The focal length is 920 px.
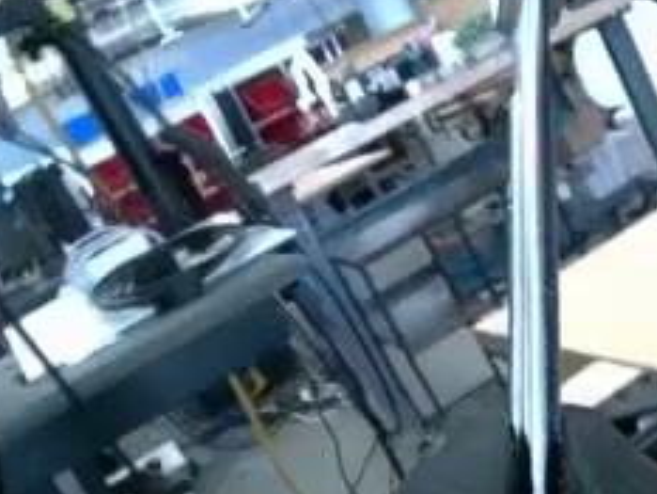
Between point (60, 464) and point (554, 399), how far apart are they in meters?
0.738

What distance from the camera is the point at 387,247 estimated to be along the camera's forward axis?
9.158ft

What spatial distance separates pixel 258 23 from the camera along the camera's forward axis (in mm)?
4227

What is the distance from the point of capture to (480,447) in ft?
0.289

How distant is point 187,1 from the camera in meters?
4.125

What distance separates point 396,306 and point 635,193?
0.925 metres

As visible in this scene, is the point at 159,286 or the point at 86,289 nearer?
the point at 159,286

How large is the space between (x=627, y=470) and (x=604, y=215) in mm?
3098

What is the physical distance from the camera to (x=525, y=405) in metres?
0.094

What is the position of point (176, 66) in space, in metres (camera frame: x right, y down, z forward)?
(-0.649, -0.786, 4.157)

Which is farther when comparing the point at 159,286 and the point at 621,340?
the point at 159,286

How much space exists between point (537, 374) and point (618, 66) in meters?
3.040

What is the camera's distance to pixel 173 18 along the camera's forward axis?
4124mm

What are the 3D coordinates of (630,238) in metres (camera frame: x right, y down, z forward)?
(0.361, -0.010, 1.056)

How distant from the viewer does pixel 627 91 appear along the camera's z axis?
116.04 inches

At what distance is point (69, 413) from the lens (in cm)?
77.0

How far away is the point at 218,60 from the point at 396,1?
881mm

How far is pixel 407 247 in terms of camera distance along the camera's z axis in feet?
9.752

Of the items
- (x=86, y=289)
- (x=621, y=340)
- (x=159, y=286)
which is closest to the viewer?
(x=621, y=340)

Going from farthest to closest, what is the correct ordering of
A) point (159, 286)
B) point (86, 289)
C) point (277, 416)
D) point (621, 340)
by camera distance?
point (277, 416) > point (86, 289) > point (159, 286) > point (621, 340)

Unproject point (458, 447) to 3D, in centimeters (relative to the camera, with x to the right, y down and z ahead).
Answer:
(1.3, 2.0, 8.8)
